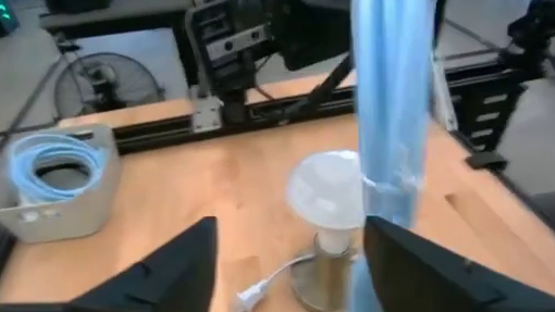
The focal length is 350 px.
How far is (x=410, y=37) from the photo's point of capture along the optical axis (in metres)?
0.12

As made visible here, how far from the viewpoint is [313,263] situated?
0.42m

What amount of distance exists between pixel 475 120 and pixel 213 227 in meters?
0.82

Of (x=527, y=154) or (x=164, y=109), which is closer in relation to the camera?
(x=164, y=109)

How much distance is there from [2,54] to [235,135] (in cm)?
395.3

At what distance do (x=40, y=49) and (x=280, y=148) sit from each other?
12.675 ft

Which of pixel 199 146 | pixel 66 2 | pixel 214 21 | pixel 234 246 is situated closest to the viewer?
pixel 214 21

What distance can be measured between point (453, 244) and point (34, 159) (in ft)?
1.98

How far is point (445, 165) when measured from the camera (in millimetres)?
571

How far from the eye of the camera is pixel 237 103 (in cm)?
65.7

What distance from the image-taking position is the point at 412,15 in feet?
0.39

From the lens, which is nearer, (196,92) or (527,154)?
(196,92)

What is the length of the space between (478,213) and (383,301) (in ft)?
1.54

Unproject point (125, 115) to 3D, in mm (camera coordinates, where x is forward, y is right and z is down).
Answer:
(742, -327, -87)

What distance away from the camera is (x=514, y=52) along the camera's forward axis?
75.1 cm

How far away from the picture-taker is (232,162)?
1.999 feet

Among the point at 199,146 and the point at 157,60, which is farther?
the point at 157,60

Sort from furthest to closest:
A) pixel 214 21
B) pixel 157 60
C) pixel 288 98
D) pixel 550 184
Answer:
pixel 157 60
pixel 550 184
pixel 288 98
pixel 214 21

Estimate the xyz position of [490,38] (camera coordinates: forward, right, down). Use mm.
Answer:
(2874, 1662, -920)

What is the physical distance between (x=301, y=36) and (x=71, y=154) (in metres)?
0.48

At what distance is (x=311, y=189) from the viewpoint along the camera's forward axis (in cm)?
31.0

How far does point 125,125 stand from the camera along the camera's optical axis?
68.1cm

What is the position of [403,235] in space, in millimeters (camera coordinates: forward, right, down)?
(91, 32, 20)
